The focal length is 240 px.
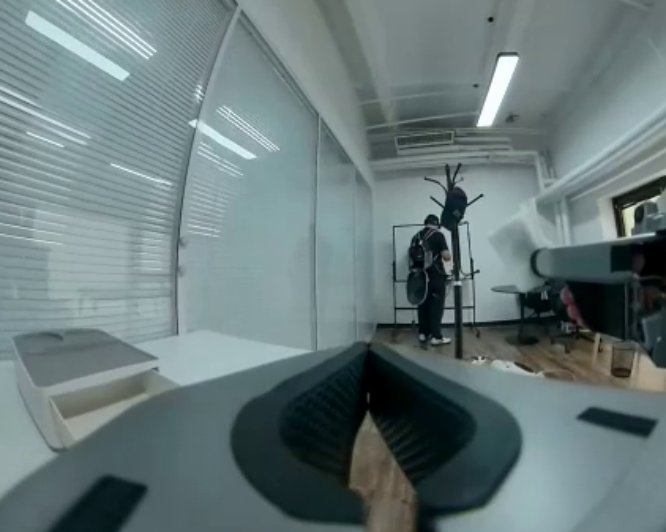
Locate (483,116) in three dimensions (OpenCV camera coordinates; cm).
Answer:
(165.8, -162.9, 198.1)

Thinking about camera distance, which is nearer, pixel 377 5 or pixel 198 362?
pixel 198 362

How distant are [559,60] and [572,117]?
0.905 metres

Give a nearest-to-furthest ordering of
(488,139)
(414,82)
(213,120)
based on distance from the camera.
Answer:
(213,120) < (414,82) < (488,139)

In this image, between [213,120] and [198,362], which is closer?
[198,362]

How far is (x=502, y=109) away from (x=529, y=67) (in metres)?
0.837

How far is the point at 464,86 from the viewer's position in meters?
2.201

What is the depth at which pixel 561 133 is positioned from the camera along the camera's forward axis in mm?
2128

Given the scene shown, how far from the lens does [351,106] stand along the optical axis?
99.99 inches

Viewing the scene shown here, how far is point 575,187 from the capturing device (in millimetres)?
1994

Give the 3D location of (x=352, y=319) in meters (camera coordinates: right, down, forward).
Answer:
(0.210, 0.592, 2.617)

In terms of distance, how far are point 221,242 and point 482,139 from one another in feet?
11.763

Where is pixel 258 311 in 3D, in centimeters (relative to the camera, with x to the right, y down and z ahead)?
(-36.4, 22.6, 116.2)

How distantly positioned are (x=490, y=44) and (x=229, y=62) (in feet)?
8.573

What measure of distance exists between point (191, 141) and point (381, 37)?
2280 mm

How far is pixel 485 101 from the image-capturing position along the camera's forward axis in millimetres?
1759

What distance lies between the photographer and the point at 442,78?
2.147m

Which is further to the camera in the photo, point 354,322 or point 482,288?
point 482,288

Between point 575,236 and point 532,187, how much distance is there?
0.992m

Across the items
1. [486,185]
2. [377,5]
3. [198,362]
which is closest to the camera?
[198,362]

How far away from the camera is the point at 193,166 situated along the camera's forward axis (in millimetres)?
766

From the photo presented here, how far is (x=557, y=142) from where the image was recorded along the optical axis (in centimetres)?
225.7

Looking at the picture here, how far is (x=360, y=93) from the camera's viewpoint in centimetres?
271.6
